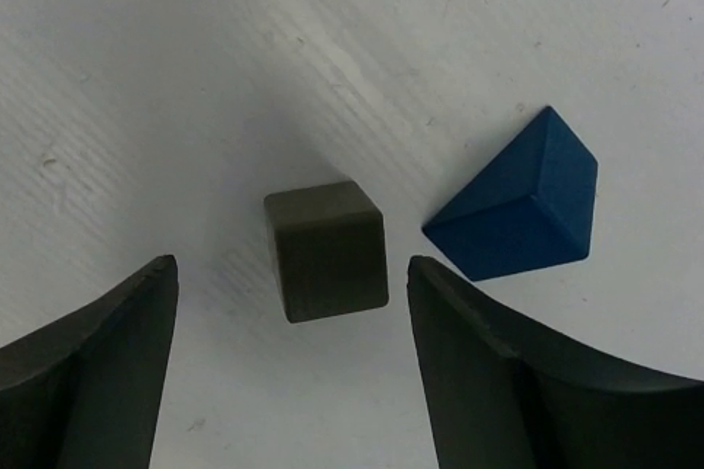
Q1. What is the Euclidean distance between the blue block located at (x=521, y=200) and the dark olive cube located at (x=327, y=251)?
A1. 5.6 cm

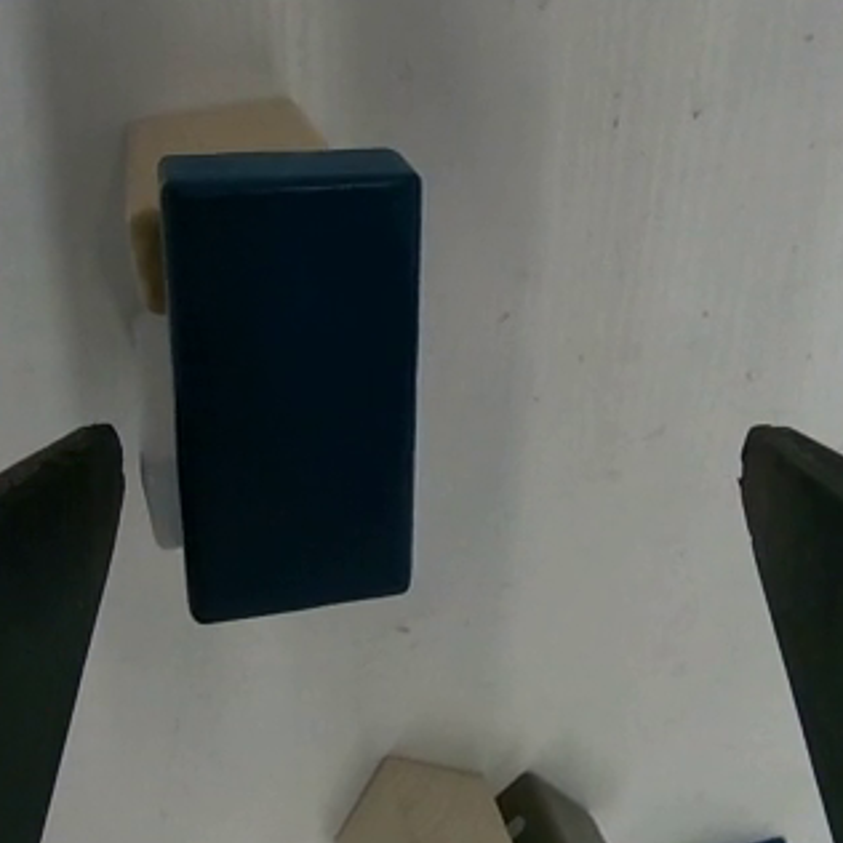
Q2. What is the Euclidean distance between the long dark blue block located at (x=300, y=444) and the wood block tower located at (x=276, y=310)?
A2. 1.8 cm

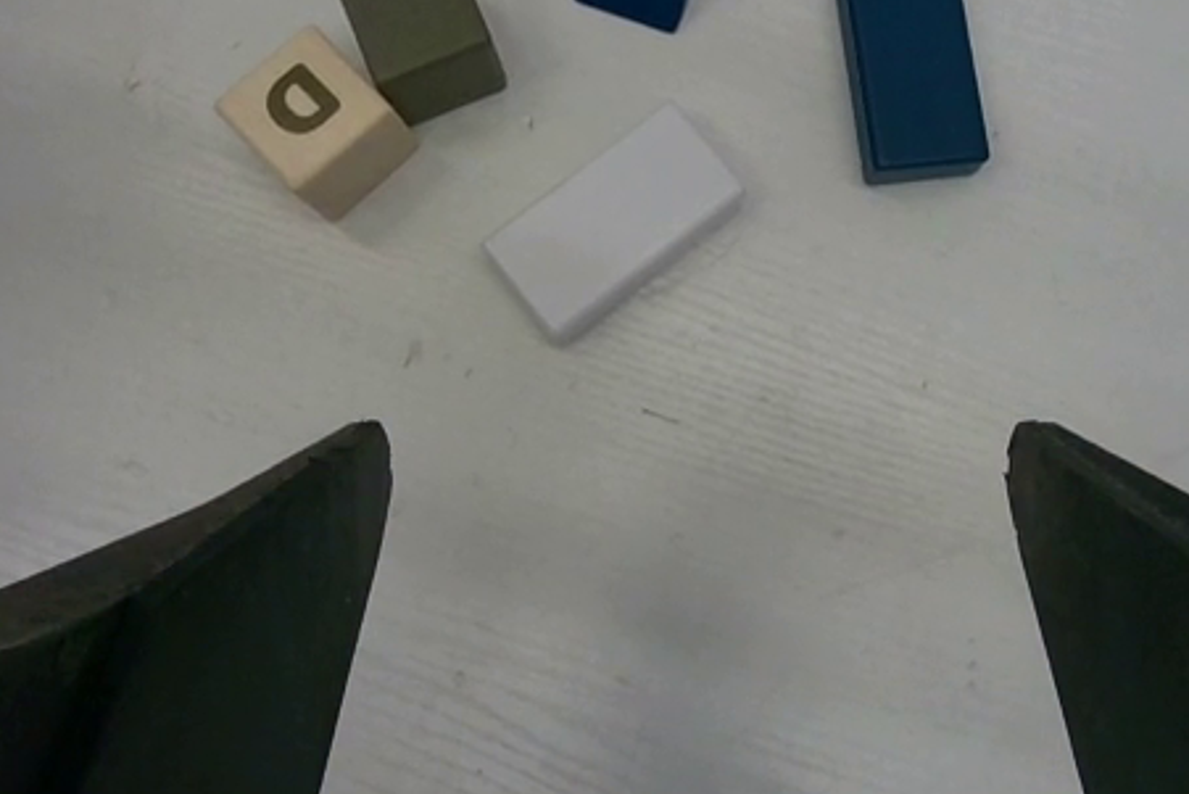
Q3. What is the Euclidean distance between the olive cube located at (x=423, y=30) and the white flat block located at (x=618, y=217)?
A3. 6.2 cm

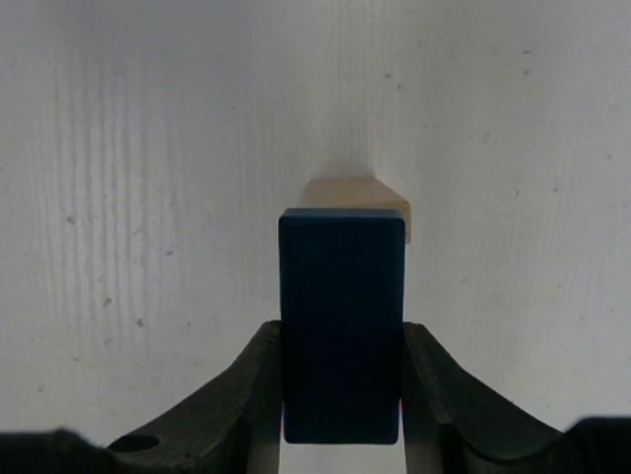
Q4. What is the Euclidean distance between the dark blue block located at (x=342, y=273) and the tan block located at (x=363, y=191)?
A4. 9.2 cm

